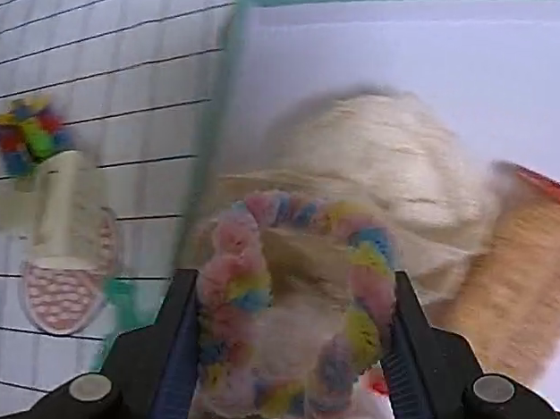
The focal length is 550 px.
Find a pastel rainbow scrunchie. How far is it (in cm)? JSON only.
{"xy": [232, 290], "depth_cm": 11.0}
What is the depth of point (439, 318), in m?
0.17
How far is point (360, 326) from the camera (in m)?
0.10
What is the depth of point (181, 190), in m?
0.25
